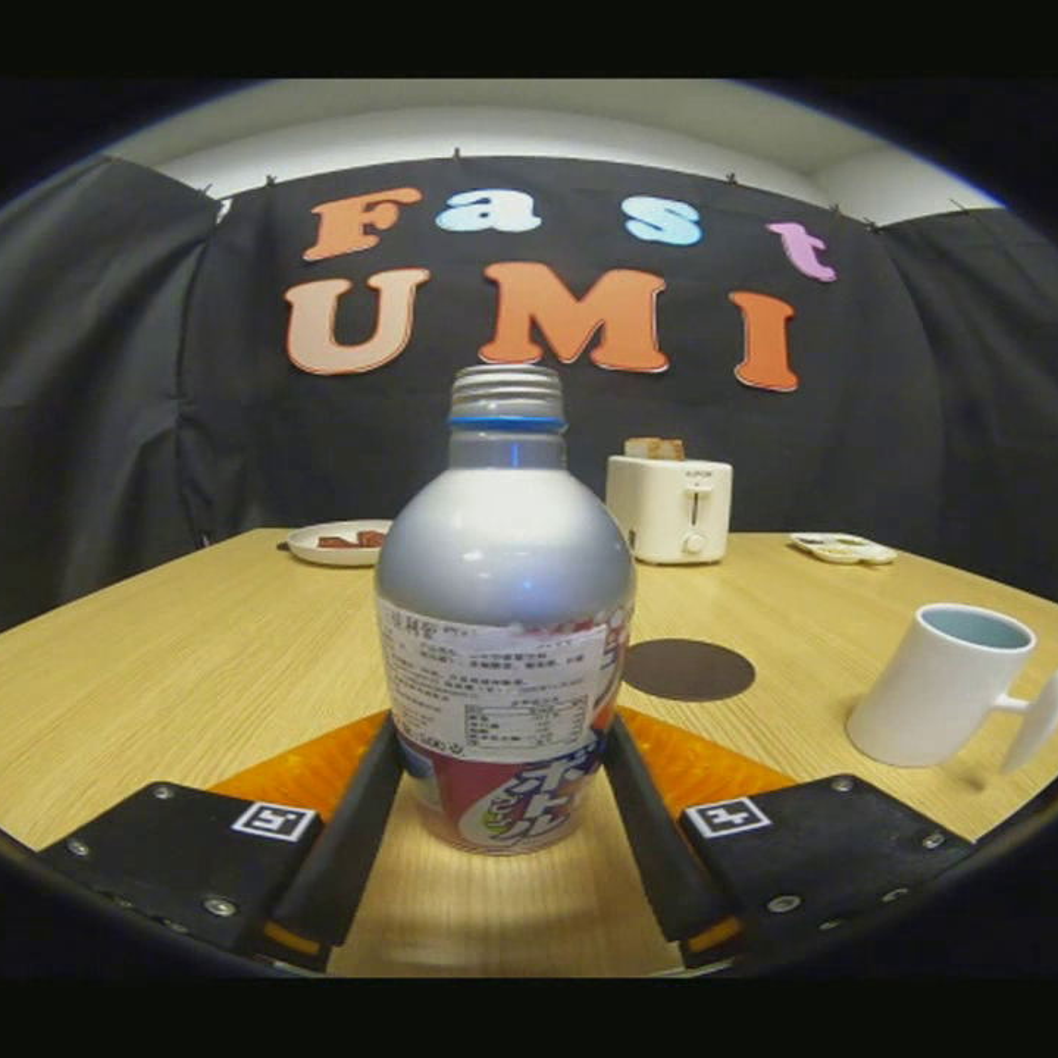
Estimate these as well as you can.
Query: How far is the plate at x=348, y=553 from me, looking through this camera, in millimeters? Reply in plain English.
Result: The plate at x=348, y=553 is at a depth of 496 mm.
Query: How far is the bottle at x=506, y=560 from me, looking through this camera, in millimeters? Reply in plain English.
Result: The bottle at x=506, y=560 is at a depth of 95 mm.
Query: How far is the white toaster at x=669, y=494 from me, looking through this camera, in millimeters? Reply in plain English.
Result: The white toaster at x=669, y=494 is at a depth of 498 mm.
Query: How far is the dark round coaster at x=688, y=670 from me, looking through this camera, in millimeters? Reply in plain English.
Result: The dark round coaster at x=688, y=670 is at a depth of 255 mm.
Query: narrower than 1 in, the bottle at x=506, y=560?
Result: no
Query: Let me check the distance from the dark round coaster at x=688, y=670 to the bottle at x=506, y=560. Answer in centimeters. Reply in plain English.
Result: The bottle at x=506, y=560 lies at a distance from the dark round coaster at x=688, y=670 of about 21.1 cm.
